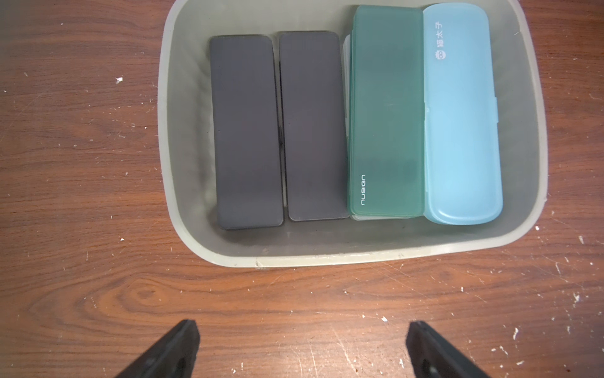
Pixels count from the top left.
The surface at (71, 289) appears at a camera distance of 238 mm.
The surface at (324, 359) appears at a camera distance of 242 mm.
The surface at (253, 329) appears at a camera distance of 241 mm.
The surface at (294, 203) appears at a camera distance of 222 mm.
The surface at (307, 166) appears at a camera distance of 226 mm.
